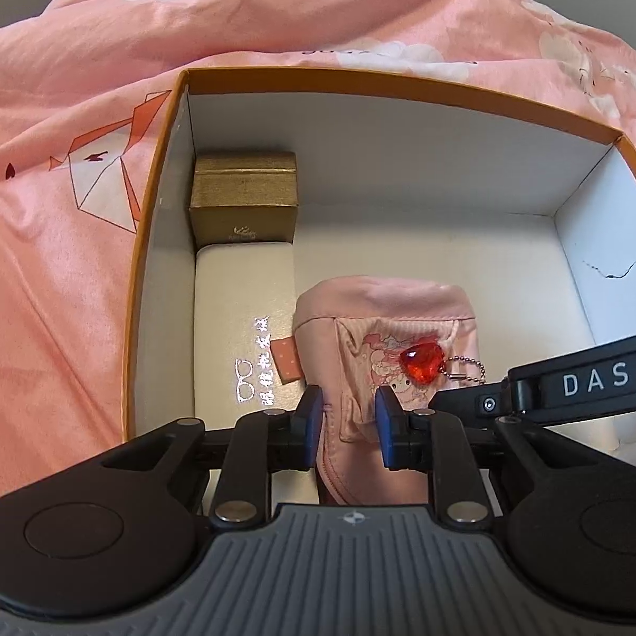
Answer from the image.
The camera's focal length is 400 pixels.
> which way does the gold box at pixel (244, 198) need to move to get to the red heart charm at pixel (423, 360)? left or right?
Right.
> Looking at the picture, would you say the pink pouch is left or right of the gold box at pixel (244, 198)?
Right.
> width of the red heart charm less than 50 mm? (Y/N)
Y.
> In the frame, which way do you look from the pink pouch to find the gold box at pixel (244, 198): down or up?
Up.
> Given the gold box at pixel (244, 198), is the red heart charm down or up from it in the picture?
Down.
